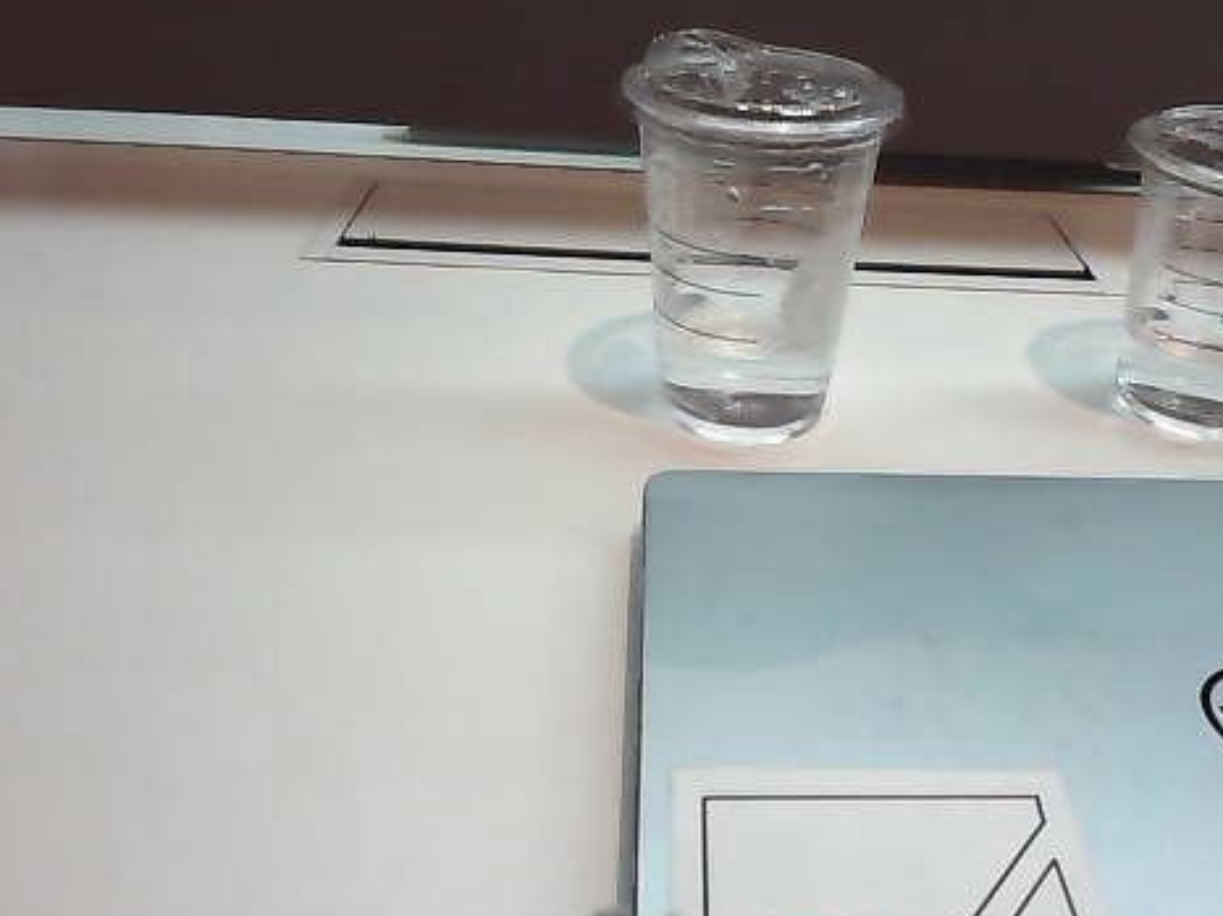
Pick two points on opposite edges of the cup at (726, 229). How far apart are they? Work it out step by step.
Real size ~ 13.4 cm
Edge pixels: (677, 416), (775, 48)
Size in pixels = sqrt((775 - 677)**2 + (416 - 48)**2) = 381 px
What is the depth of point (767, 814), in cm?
26.7
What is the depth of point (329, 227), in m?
0.60
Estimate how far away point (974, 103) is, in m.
0.69
